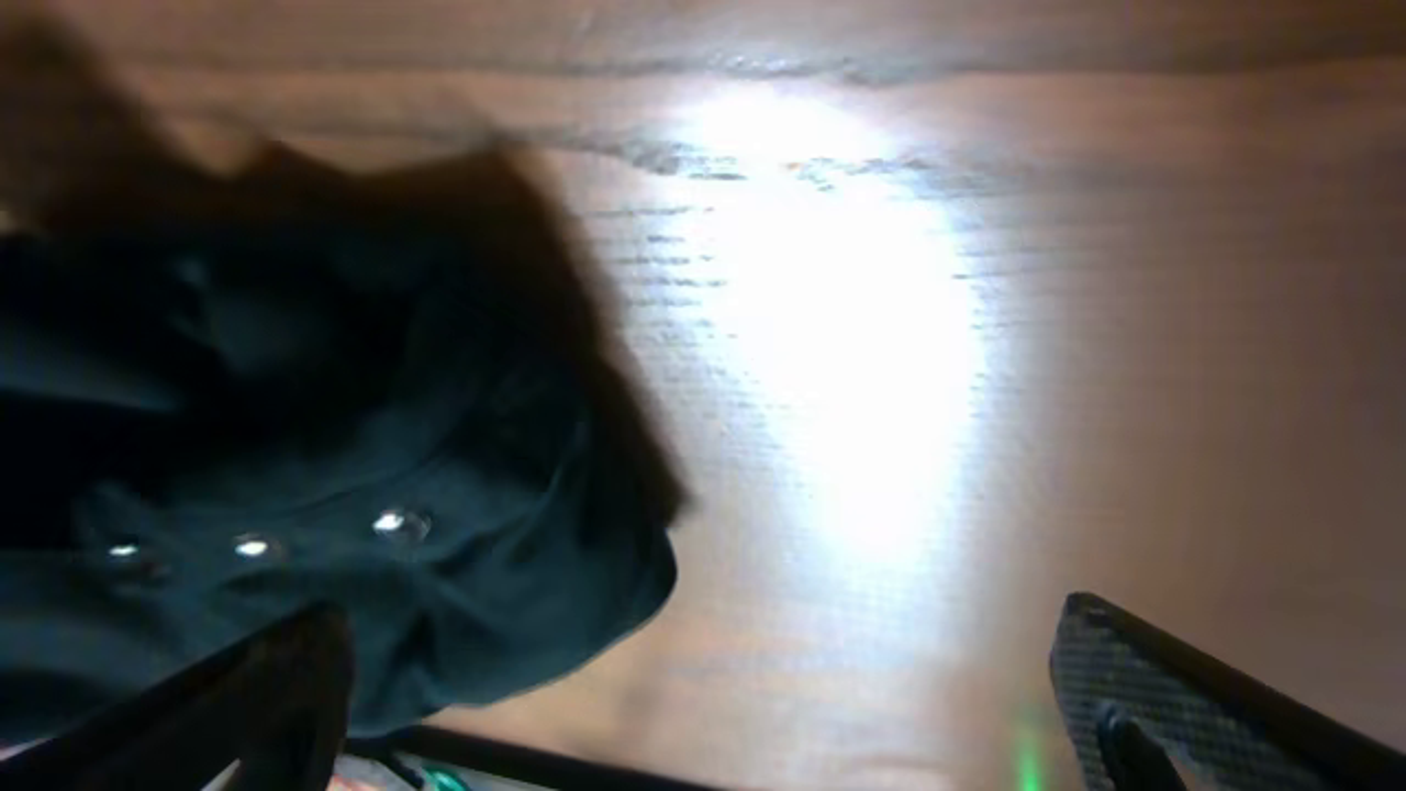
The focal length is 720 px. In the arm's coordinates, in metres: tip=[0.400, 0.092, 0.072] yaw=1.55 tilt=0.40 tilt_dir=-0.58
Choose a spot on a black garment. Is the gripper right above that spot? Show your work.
Black garment: pixel (299, 427)
Spot straight below the gripper: (783, 290)
Gap right in the image ≈ -0.096 m
Gap up in the image ≈ -0.019 m
Image right, in the arm's axes = (cos(yaw), sin(yaw)) = (cos(1.55), sin(1.55)) = (0.021, 1.000)
Image up, in the arm's axes = (-sin(yaw), cos(yaw)) = (-1.000, 0.021)
Move = gap right * image right + gap up * image up = -0.096 * (0.021, 1.000) + (-0.019) * (-1.000, 0.021) = (0.017, -0.096) m
Goal = tip + move = (0.400, 0.092) + (0.017, -0.096) = (0.417, -0.004) m
Distance to move = sqrt(0.017^2 + (-0.096)^2) = 0.097 m
Lined up (within 0.02 m)? 0.097 >= 0.02, so no
